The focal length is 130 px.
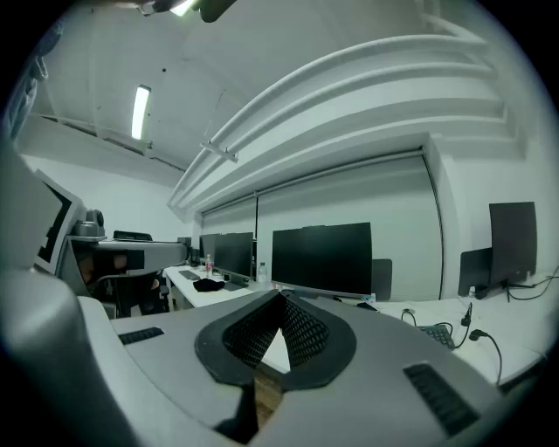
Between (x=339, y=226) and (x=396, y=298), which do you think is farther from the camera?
(x=396, y=298)

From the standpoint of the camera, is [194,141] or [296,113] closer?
[296,113]

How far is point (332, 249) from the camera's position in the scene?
1.880 feet

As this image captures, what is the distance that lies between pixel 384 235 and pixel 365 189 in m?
0.383

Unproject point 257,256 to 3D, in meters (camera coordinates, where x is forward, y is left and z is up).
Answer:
(1.479, 0.274, -0.368)

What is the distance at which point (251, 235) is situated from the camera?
87.2 centimetres

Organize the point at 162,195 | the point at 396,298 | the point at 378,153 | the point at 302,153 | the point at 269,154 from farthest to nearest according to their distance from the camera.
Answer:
the point at 162,195, the point at 269,154, the point at 302,153, the point at 378,153, the point at 396,298

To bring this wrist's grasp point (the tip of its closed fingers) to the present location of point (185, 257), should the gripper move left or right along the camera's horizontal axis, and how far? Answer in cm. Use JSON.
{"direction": "left", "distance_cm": 11.7}

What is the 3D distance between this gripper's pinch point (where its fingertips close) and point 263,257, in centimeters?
137.2

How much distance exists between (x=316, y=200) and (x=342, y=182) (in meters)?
0.278

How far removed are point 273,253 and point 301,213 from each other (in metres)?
0.585

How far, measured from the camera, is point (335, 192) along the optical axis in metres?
1.061

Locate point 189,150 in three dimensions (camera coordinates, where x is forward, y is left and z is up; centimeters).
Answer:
(245.9, 212.7, 170.8)

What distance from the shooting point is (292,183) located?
4.317ft

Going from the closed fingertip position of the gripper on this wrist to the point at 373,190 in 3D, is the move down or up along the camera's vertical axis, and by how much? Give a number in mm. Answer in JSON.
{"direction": "up", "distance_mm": 312}

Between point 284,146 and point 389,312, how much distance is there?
140.1cm

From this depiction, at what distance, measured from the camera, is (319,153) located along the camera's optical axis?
96.5 centimetres

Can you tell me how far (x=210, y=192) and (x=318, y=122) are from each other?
1.876 meters

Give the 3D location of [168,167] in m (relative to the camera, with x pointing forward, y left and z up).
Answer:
(2.607, 2.882, 1.461)

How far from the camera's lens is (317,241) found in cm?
62.3

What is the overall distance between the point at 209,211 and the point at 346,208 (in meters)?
2.424

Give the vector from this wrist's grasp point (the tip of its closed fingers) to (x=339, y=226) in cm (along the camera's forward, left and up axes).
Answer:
(46.6, -27.2, 4.3)

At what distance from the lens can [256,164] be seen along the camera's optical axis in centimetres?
136.6

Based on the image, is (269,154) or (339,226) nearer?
(339,226)

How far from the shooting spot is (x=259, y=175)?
134.7cm

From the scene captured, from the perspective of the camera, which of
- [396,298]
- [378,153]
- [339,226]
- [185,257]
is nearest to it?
[185,257]

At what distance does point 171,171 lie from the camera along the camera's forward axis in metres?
2.683
